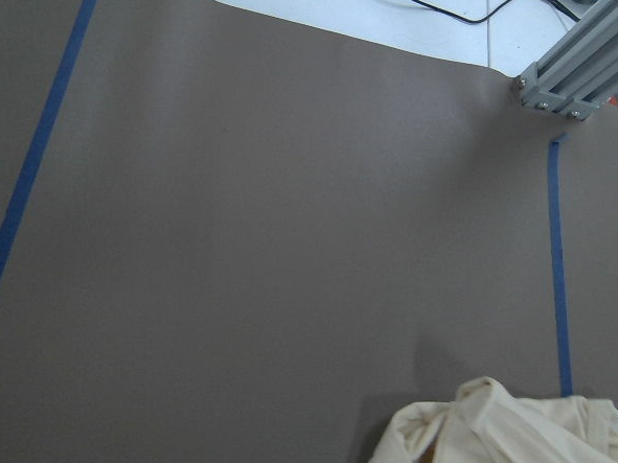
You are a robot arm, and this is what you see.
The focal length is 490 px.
Checking: how far is point (485, 241) from my camera right now? No need to be exact. Answer: That's 38 centimeters.
Pick the farther one: point (35, 327) or point (188, 72). Answer: It would be point (188, 72).
Depth estimate for point (1, 332), please. No need to be exact. Answer: Approximately 28 centimeters.
I'd like the distance from the camera to point (486, 28). No need to be exact. Answer: That's 60 centimeters.
what depth is point (339, 22) at
No need to be exact. Answer: Approximately 55 centimeters.
Report the depth value at point (176, 442). No need to be exact. Answer: Roughly 29 centimeters.
